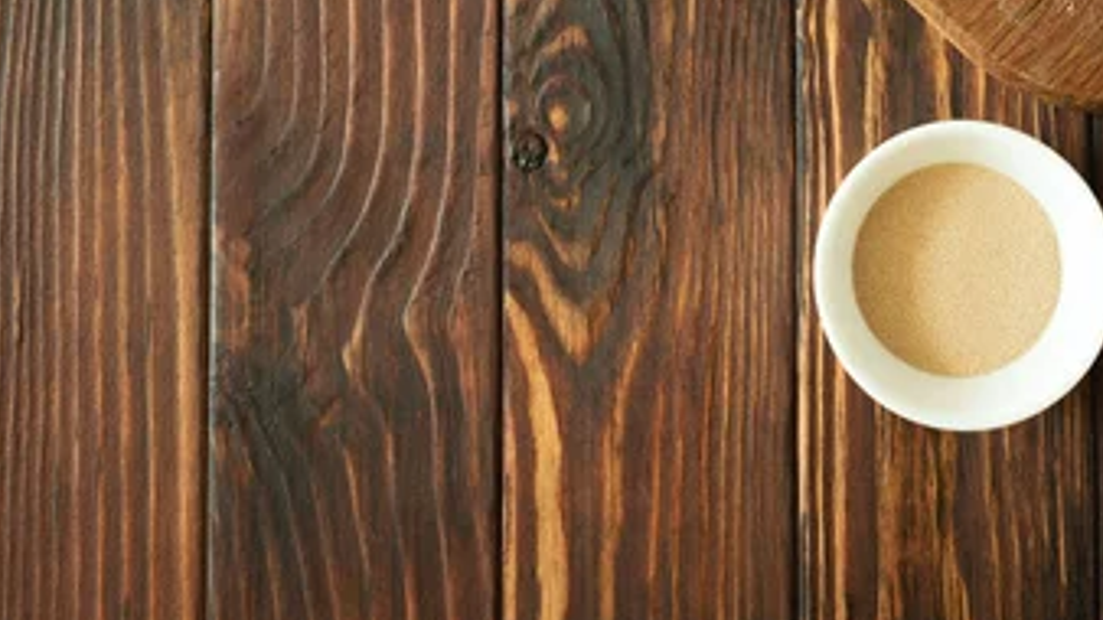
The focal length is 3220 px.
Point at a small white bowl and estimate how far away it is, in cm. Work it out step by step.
Pixel: (1062, 327)
Endpoints: (941, 125), (1000, 425)
Size in the image = √((1000 − 941)² + (425 − 125)²) = 306 px
Physical size ≈ 7.4 cm
Depth = focal length × physical size / size in the image = 3220 × 7.4 / 306 = 77.9 cm
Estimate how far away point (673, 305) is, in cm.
79.8
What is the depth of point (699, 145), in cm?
80.0
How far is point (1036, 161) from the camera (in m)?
0.78
